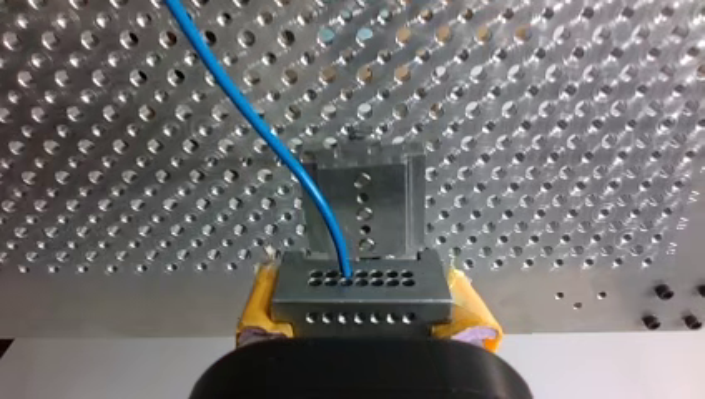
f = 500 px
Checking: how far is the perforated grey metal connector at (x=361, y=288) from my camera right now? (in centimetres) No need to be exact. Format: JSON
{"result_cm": 12}
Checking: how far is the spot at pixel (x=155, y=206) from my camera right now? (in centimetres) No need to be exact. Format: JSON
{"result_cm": 31}
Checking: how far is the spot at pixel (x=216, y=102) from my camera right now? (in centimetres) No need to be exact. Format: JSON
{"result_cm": 28}
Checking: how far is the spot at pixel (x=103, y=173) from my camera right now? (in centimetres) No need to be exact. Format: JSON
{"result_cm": 30}
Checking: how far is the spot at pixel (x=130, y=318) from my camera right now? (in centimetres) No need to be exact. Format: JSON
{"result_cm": 37}
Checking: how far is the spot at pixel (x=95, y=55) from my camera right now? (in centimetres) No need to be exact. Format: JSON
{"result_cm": 26}
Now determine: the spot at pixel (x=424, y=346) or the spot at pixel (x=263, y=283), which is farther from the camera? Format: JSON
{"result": "spot at pixel (x=263, y=283)"}
